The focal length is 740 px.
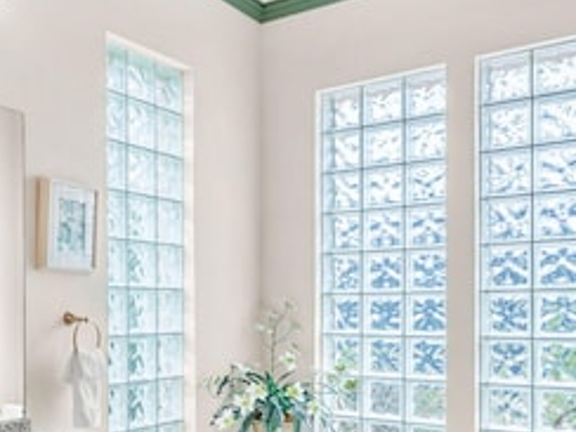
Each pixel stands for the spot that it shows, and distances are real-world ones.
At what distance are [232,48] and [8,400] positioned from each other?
6.60 feet

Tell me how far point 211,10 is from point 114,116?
794mm

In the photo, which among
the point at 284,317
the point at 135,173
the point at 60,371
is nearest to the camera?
the point at 60,371

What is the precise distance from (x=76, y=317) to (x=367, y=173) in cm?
156

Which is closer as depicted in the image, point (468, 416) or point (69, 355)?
point (69, 355)

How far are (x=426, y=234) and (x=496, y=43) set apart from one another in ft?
2.58

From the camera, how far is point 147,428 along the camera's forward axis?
9.68 ft

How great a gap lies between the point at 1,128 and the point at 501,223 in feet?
6.55

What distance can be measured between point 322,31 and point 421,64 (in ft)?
1.69

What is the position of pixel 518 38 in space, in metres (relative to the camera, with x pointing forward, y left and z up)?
(3.28, -0.85, 0.66)

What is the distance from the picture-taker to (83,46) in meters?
2.75

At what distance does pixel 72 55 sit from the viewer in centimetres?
269

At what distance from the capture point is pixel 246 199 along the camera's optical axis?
3609 millimetres

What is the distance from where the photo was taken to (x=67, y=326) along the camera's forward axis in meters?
2.52

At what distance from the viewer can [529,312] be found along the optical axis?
10.3 feet

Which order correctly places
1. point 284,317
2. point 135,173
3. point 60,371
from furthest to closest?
1. point 284,317
2. point 135,173
3. point 60,371

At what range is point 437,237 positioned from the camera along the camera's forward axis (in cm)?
334

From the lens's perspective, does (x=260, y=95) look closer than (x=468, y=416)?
No

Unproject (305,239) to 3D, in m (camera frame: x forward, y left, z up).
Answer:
(3.60, -0.07, -0.12)

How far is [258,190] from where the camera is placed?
12.2ft

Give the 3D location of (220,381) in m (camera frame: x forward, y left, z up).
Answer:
(3.22, 0.29, -0.73)

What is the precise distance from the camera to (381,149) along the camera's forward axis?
3525 mm

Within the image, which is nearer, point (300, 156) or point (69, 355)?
point (69, 355)
